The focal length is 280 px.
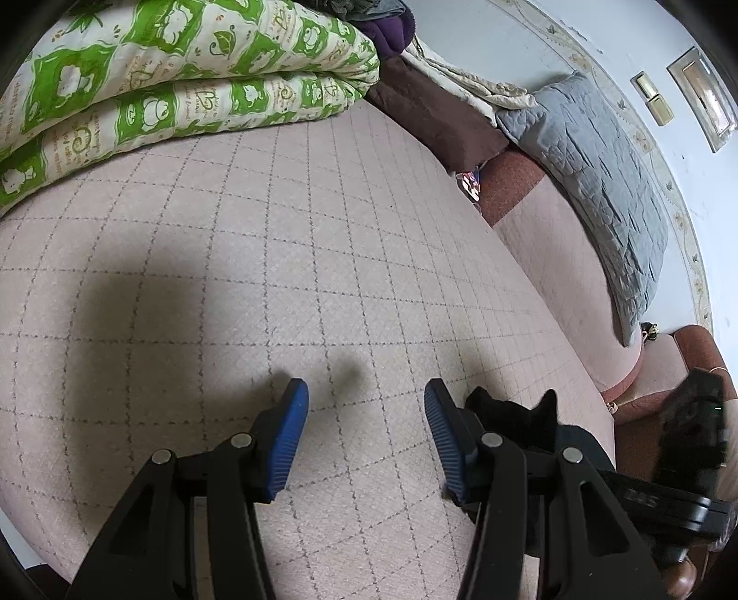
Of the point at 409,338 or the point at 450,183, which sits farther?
the point at 450,183

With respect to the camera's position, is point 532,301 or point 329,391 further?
point 532,301

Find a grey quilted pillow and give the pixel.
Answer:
[600, 184]

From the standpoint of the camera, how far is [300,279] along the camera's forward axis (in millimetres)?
164

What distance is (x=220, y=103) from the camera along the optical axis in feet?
0.472

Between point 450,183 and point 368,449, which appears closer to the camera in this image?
point 368,449

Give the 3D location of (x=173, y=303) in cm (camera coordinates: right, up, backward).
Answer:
(-8.8, 0.3, -10.8)

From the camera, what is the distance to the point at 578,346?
0.568 metres

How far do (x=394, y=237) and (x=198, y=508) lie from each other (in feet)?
0.799

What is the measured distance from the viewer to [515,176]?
47.7 centimetres

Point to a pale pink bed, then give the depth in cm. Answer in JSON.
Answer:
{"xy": [323, 258], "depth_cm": 18.4}

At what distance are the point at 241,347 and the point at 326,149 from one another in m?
0.231

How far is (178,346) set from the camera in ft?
0.333

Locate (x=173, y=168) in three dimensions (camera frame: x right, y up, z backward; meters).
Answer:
(-0.128, 0.093, -0.138)

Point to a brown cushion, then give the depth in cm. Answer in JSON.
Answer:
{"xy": [434, 115], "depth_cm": 39.1}

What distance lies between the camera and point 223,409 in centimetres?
10.2

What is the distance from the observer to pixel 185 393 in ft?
0.311

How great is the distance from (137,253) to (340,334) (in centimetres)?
12.2

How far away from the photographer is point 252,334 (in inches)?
5.04

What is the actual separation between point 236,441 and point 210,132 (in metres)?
0.220

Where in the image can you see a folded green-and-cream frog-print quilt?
(185, 87)
